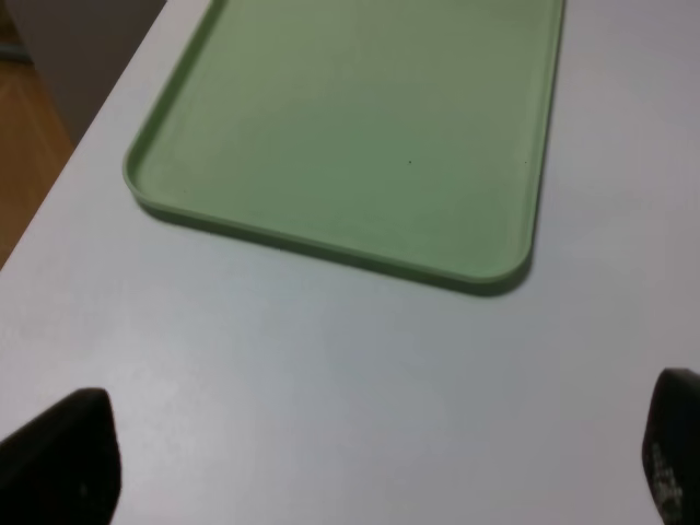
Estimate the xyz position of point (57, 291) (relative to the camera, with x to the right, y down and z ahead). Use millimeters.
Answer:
(-173, 19, 397)

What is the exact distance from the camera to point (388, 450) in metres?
0.36

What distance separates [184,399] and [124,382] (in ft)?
0.12

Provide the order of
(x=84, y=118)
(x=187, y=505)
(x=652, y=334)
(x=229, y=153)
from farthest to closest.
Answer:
1. (x=84, y=118)
2. (x=229, y=153)
3. (x=652, y=334)
4. (x=187, y=505)

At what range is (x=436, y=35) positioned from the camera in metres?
0.53

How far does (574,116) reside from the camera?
1.625 ft

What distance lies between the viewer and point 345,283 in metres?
0.41

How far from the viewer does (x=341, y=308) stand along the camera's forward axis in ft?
1.31

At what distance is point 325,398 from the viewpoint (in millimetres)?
370

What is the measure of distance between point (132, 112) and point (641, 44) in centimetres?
40.1

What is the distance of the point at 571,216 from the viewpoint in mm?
446

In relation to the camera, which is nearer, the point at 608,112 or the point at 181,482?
the point at 181,482

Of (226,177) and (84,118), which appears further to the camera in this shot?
(84,118)

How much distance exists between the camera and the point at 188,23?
0.53 metres

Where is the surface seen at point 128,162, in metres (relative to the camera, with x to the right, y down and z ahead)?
(-0.145, -0.064, 0.441)

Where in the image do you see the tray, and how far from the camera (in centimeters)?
(350, 121), 47.9 centimeters

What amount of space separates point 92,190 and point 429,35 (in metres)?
0.28

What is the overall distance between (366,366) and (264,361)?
0.06 meters
